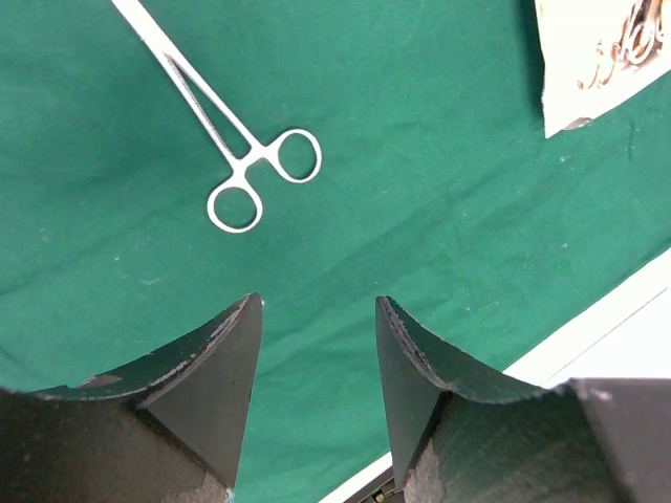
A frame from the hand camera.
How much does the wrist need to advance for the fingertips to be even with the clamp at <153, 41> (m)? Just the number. 0.107
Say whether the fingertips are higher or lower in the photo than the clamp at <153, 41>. lower
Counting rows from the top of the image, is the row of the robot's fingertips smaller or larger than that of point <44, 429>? smaller
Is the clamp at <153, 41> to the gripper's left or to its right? left
